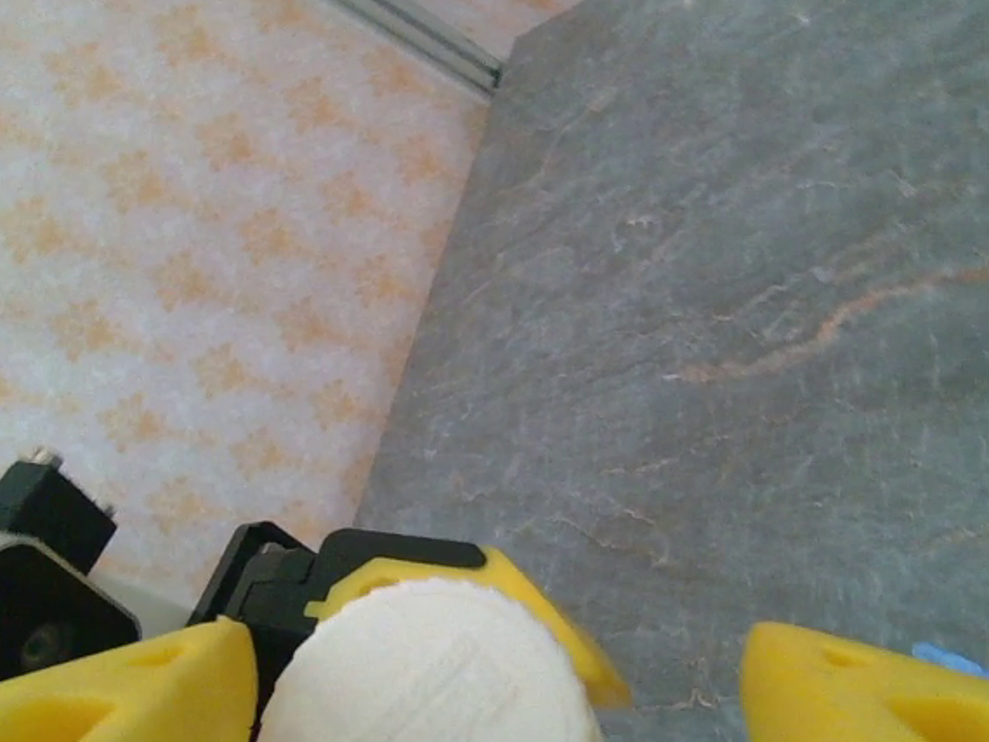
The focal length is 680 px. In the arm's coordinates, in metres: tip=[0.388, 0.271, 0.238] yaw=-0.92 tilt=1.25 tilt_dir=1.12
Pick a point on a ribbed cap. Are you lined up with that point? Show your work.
Ribbed cap: at (429, 708)
Going straight down, the gripper lands at: (499, 654)
Error right in the image ≈ 0.003 m
Error up in the image ≈ -0.008 m
Image right, in the arm's axes = (cos(yaw), sin(yaw)) = (cos(-0.92), sin(-0.92)) = (0.606, -0.796)
Image up, in the arm's axes = (-sin(yaw), cos(yaw)) = (0.796, 0.606)
Move = error right · image right + error up · image up = 0.003 · (0.606, -0.796) + (-0.008) · (0.796, 0.606) = (-0.005, -0.007) m
New position = tip + move = (0.388, 0.271) + (-0.005, -0.007) = (0.383, 0.264) m
Distance to move = √((-0.005)² + (-0.007)²) = 0.009 m
Lined up (within 0.02 m)? 0.009 < 0.02, so yes
